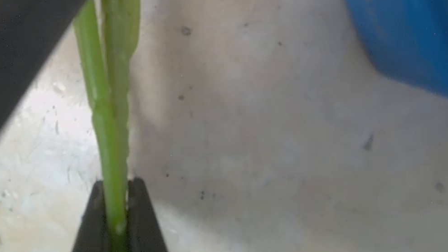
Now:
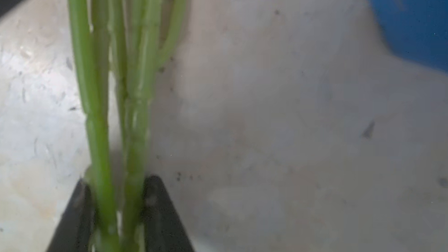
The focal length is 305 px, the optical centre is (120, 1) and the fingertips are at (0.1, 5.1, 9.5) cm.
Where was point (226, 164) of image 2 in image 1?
[244, 181]
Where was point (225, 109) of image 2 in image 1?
[240, 129]
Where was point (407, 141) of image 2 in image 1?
[404, 151]
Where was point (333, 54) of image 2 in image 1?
[332, 77]
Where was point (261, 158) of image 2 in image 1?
[275, 173]
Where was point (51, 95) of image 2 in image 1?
[83, 126]
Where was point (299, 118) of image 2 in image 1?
[307, 134]
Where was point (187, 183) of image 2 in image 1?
[210, 201]
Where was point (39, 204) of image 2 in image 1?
[72, 229]
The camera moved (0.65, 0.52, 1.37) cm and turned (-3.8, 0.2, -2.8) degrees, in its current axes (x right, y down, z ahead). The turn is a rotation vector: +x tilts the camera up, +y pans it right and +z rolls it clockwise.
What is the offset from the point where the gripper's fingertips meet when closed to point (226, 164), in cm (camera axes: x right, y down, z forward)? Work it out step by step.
In image 1: (244, 181)
Lens distortion: small
Without the rotation = (244, 181) rotated by (3.8, -0.2, 2.8) degrees = (230, 160)
Parallax in x = 230 - 226 = 4 px, too small to triangulate
Depth by eye ≈ 8.9 cm
Right of the camera ≈ 3.1 cm
Down from the camera ≈ 4.4 cm
Offset = (right, down, depth) - fingertips = (3.1, 4.4, 8.9) - (0.1, 5.1, 9.5) = (3.0, -0.7, -0.6) cm
Between the fingers? maybe
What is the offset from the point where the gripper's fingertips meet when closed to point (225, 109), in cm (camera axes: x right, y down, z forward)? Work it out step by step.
In image 1: (240, 129)
Lens distortion: small
Without the rotation = (240, 129) rotated by (3.8, -0.2, 2.8) degrees = (230, 111)
Parallax in x = 230 - 225 = 5 px, too small to triangulate
Depth by eye ≈ 8.7 cm
Right of the camera ≈ 3.0 cm
Down from the camera ≈ 2.8 cm
Offset = (right, down, depth) - fingertips = (3.0, 2.8, 8.7) - (0.1, 5.1, 9.5) = (2.9, -2.3, -0.8) cm
Between the fingers? no
